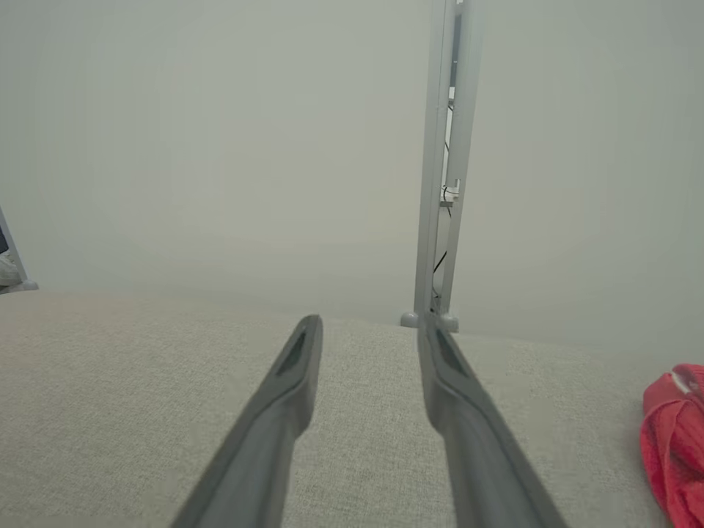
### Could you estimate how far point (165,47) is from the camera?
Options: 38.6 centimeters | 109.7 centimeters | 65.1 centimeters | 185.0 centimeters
65.1 centimeters

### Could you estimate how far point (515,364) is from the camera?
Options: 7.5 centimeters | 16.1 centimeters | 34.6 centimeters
34.6 centimeters

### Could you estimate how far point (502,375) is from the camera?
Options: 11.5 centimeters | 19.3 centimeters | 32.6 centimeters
32.6 centimeters

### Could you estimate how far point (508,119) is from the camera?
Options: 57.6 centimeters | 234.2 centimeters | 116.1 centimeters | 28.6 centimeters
57.6 centimeters

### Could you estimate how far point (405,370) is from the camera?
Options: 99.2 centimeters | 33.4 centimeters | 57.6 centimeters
33.4 centimeters

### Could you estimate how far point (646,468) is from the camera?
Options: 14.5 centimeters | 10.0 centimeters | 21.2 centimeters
21.2 centimeters

